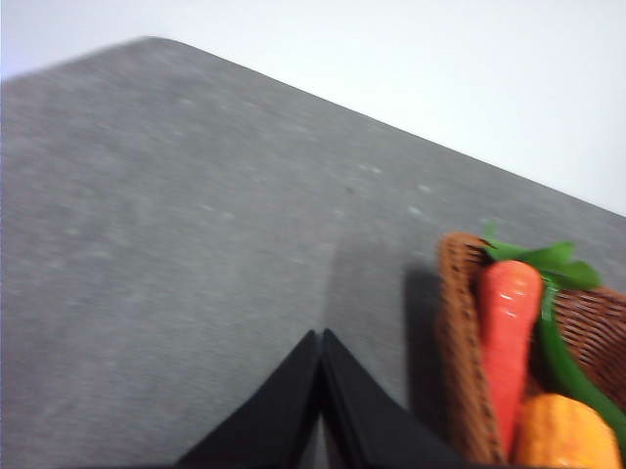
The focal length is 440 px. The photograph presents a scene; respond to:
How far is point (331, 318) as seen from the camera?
0.32 m

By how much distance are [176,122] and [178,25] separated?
30.8 centimetres

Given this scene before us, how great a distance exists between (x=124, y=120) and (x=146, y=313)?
0.25m

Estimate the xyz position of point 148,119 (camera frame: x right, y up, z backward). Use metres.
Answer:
(-0.180, 0.116, -0.454)

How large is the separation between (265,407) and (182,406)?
0.532 ft

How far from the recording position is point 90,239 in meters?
0.29

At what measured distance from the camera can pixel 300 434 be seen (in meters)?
0.09

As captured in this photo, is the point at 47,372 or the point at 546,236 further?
the point at 546,236

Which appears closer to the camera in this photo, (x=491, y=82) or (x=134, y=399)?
(x=134, y=399)

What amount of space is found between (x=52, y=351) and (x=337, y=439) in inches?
7.63

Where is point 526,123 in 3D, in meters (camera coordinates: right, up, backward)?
(0.321, 0.177, -0.713)

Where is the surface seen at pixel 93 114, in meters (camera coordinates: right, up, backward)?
(-0.219, 0.113, -0.422)

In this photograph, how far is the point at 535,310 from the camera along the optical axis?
0.997ft

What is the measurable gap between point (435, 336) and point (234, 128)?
326 mm

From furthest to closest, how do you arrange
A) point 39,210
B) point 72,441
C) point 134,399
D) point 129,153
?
point 129,153 → point 39,210 → point 134,399 → point 72,441

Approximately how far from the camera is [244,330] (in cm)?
27.8

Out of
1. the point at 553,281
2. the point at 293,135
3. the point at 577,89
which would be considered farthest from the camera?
the point at 577,89

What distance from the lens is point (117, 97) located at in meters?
0.47

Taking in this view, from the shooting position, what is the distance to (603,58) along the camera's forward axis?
647 mm

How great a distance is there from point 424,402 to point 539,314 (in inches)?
4.35

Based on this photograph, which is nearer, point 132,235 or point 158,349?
point 158,349

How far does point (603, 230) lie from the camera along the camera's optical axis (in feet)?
2.25

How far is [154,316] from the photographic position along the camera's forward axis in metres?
0.26
